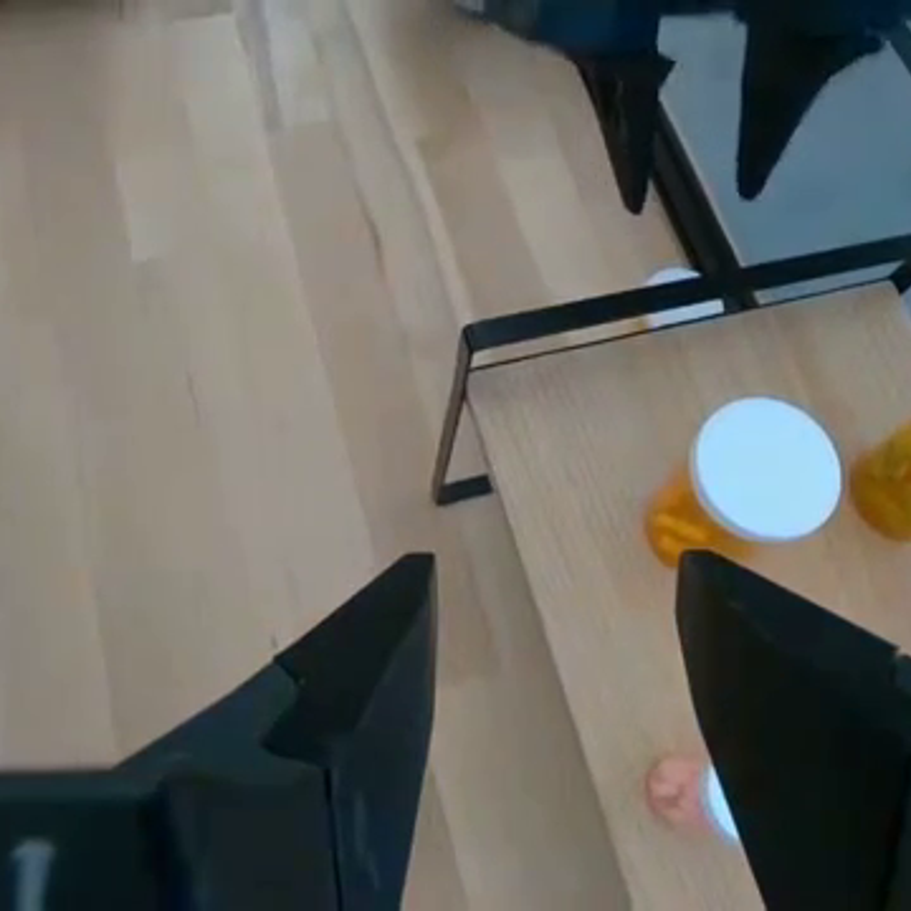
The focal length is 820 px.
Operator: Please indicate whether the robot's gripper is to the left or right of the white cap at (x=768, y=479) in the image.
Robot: Left
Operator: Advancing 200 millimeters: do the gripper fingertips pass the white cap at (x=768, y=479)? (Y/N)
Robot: Y
